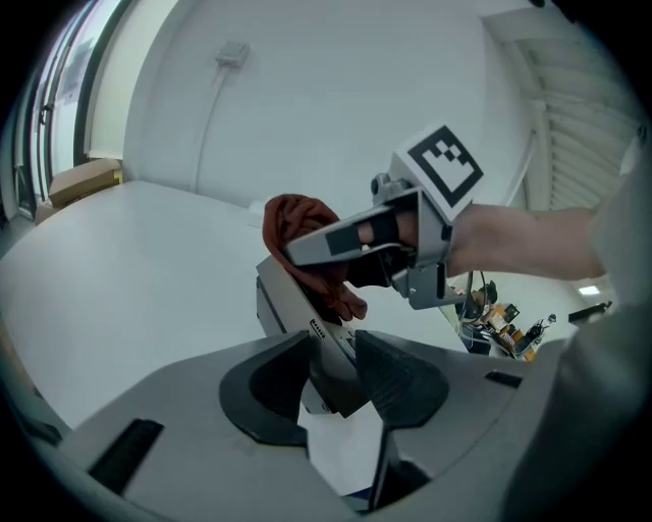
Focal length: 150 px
Query: How far away does the cloth at (301, 233) sit from the point where this was shot?
[A] 18 millimeters
[B] 73 millimeters
[C] 144 millimeters
[D] 37 millimeters
Result: [C] 144 millimeters
Query: How far away does the spot at (304, 316) sit from the point where this was shot?
[A] 114 millimeters
[B] 248 millimeters
Result: [A] 114 millimeters
Query: How far away does the spot at (188, 218) sit from the point where this was shot?
[A] 300 millimeters
[B] 119 millimeters
[C] 75 millimeters
[D] 189 millimeters
Result: [A] 300 millimeters
Query: How far away does the spot at (403, 174) sit from the point where this was shot?
[A] 147 millimeters
[B] 105 millimeters
[C] 53 millimeters
[D] 75 millimeters
Result: [B] 105 millimeters
